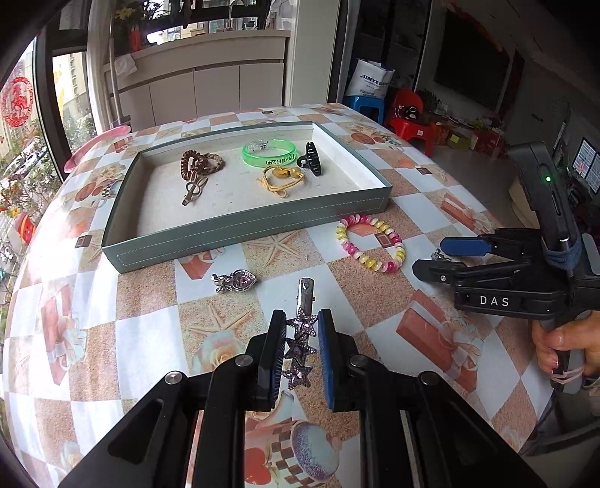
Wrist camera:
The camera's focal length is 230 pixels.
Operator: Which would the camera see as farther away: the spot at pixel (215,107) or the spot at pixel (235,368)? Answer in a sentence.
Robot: Checking the spot at pixel (215,107) against the spot at pixel (235,368), the farther from the camera turns out to be the spot at pixel (215,107).
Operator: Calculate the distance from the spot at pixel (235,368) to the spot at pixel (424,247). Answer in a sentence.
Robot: The segment joining the spot at pixel (235,368) and the spot at pixel (424,247) has a length of 21.9cm.
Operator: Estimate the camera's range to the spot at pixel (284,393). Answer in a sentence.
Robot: The spot at pixel (284,393) lies at roughly 12.8cm from the camera.
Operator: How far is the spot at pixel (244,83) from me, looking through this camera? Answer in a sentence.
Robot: The z-distance from the camera to the spot at pixel (244,83) is 112.5cm.
